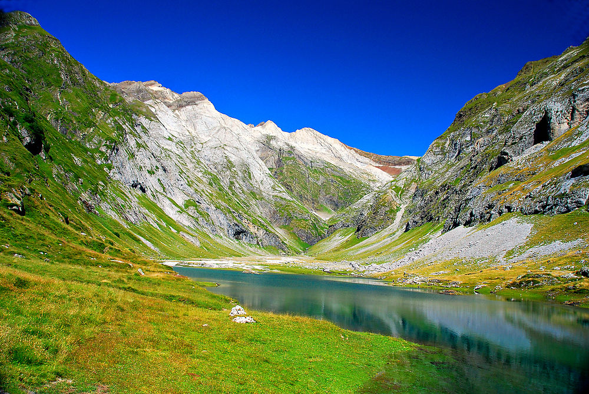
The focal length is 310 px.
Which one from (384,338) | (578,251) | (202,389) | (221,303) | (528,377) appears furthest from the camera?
(578,251)

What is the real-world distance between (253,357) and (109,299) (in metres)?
13.9

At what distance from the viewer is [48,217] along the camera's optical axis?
2261 inches

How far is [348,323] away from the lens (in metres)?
47.6

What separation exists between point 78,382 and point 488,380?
31693mm

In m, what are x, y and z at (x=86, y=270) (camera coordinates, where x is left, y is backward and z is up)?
(27.75, -40.78, -9.73)

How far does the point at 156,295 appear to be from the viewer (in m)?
38.5

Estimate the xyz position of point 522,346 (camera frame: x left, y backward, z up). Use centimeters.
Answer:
(-2809, -3775, -1846)

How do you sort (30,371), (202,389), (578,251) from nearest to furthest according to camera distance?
(30,371)
(202,389)
(578,251)

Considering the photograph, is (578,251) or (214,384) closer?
(214,384)

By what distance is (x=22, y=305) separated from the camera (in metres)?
18.3

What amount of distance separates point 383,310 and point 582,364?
30621 millimetres

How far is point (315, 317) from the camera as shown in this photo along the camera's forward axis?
49.7 m

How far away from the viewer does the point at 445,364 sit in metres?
30.9

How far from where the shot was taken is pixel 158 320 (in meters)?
26.1

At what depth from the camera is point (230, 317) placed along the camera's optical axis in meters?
34.1

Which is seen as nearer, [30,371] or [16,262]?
[30,371]

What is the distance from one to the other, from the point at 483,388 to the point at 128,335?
2843 cm

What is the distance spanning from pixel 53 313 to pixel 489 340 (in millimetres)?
47344

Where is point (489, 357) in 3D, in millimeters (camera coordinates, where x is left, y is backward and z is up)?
(-21590, -33938, -17834)

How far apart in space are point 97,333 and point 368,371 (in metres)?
21.0

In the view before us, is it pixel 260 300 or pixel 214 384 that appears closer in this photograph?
pixel 214 384

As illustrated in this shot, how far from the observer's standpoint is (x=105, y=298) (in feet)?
86.4
